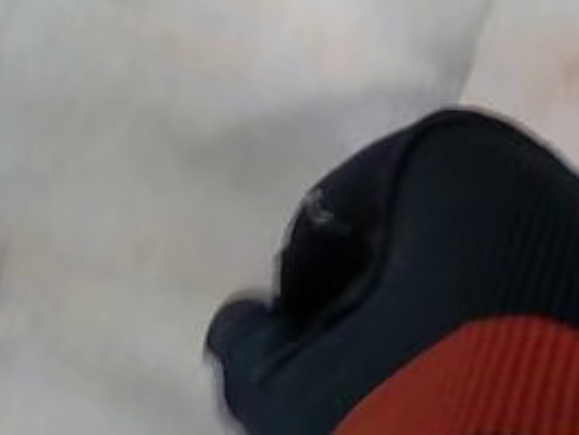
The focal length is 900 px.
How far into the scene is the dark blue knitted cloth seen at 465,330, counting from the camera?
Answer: 6.7 cm
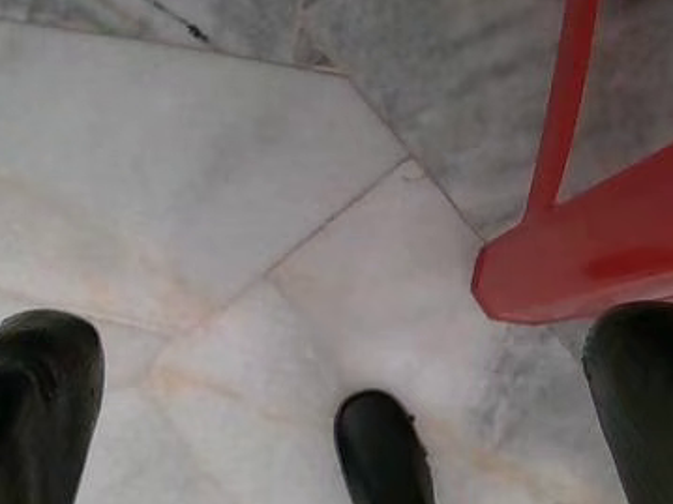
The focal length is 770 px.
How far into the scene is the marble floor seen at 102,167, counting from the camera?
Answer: 67.2 cm
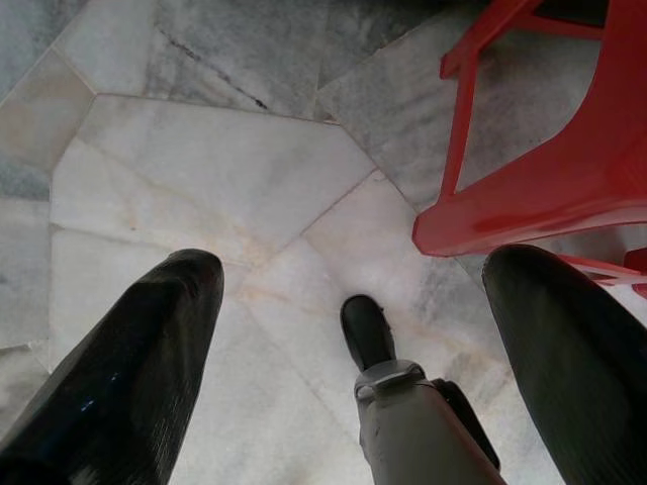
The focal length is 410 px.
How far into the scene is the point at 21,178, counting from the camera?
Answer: 68.3 cm
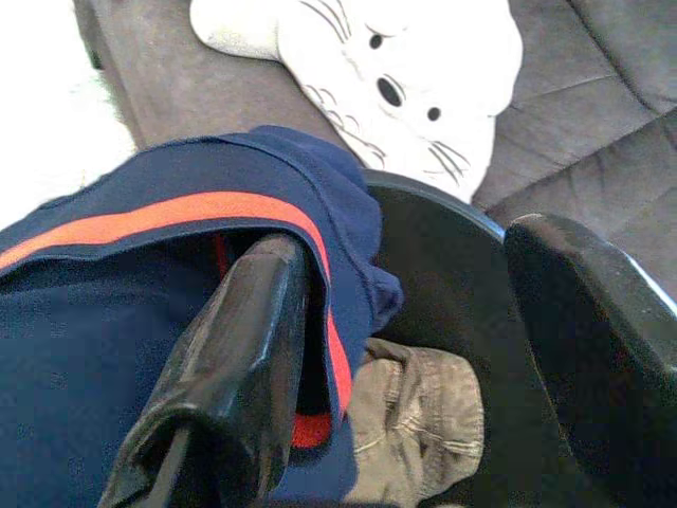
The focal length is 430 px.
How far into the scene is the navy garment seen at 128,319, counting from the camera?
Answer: 9.6 cm
